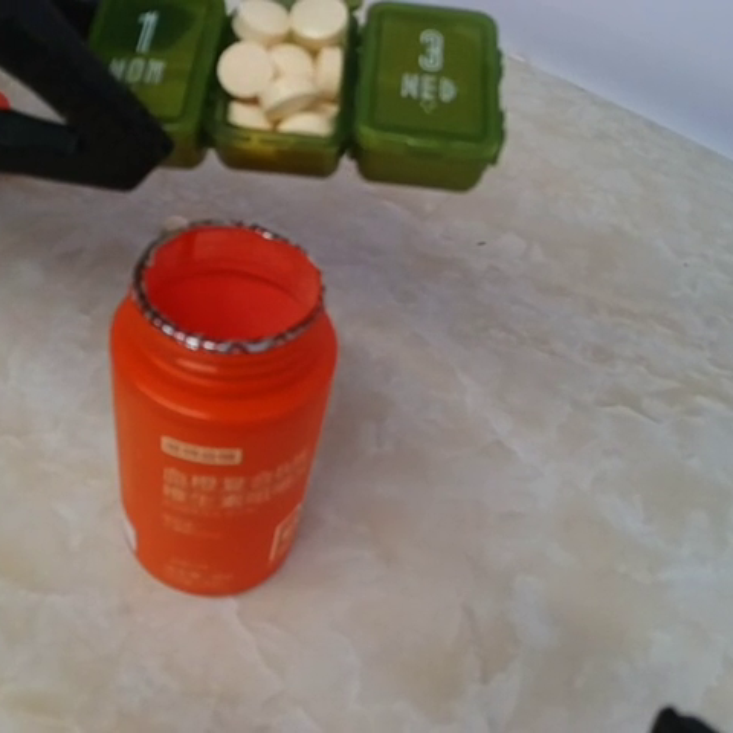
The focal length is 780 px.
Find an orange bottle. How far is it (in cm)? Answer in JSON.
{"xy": [225, 347], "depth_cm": 15.3}
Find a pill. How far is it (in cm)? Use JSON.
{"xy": [245, 67], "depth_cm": 14.9}
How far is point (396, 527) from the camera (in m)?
0.249
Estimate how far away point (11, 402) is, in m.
0.263
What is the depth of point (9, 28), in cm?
11.6
